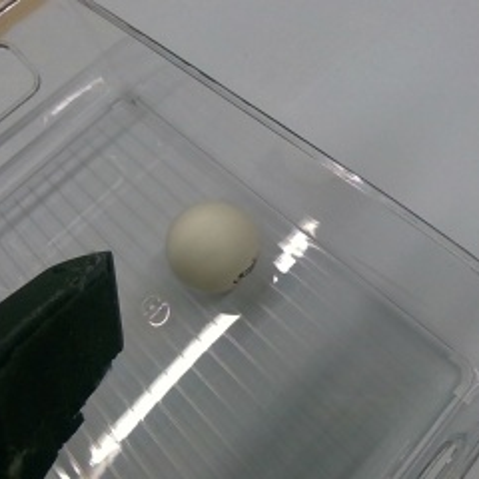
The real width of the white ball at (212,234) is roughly 4 centimeters.
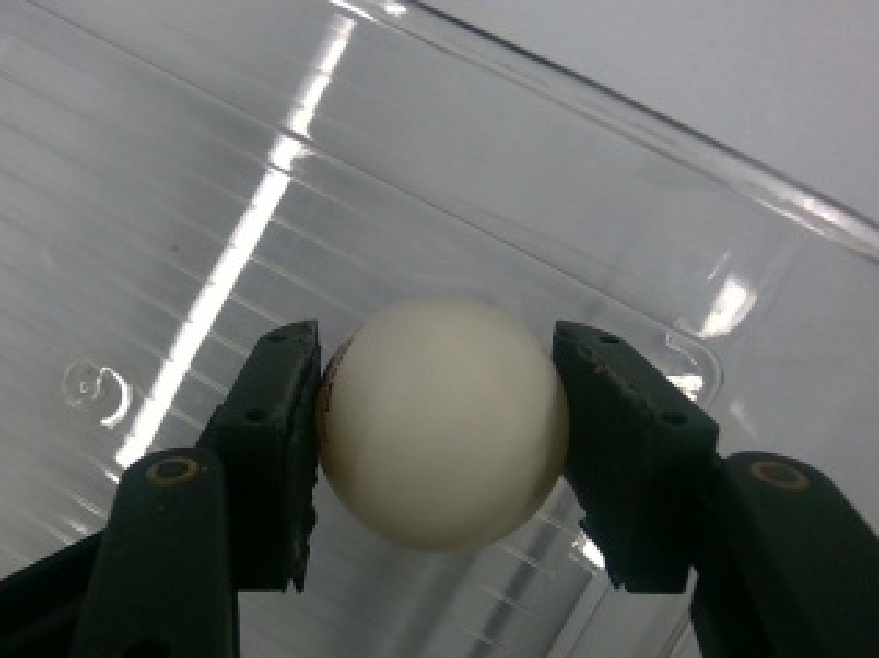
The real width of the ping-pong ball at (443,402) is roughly 4 centimeters.
